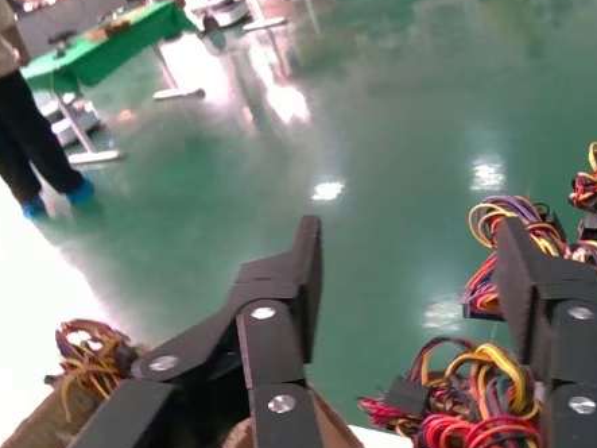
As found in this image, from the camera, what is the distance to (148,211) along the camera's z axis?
11.234ft

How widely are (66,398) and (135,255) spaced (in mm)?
2543

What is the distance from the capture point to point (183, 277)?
2.71m

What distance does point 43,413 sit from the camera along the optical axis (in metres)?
0.56

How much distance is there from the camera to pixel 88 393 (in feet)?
1.90

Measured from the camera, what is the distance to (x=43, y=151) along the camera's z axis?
358.2cm

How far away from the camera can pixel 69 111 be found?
4.43m

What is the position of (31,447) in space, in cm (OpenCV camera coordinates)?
(-23.4, 19.8, 55.2)

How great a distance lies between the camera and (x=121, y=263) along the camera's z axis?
3025mm

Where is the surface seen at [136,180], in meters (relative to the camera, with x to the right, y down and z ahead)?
(-1.002, -0.277, 3.860)

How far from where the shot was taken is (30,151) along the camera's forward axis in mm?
3566

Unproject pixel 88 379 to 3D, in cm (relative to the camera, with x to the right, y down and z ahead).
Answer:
(-19.3, 14.5, 57.5)

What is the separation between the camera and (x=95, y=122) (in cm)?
492.0
